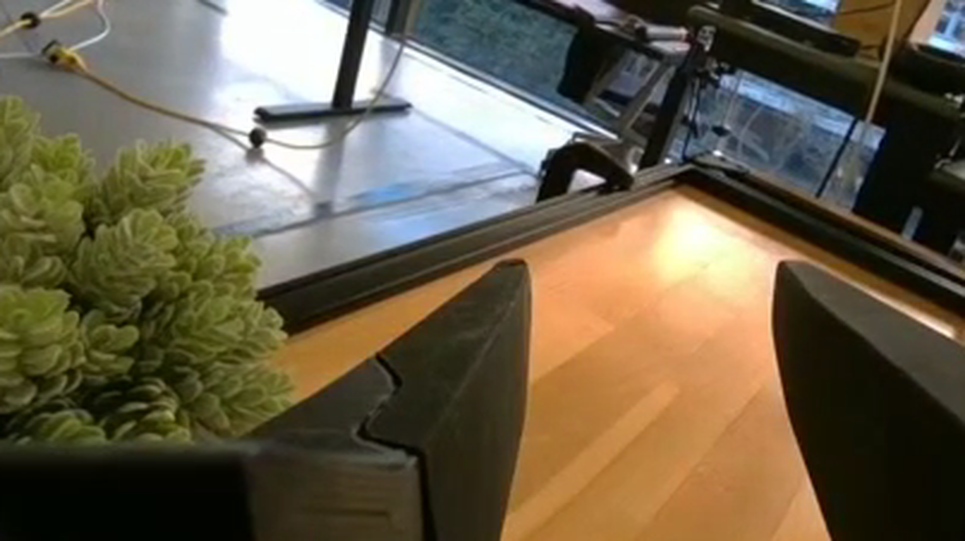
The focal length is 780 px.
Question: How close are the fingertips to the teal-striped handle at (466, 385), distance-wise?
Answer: No teal-striped handle in this image.

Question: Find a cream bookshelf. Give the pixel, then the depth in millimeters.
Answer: Cream bookshelf not visible.

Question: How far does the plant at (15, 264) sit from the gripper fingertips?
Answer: 155 mm.

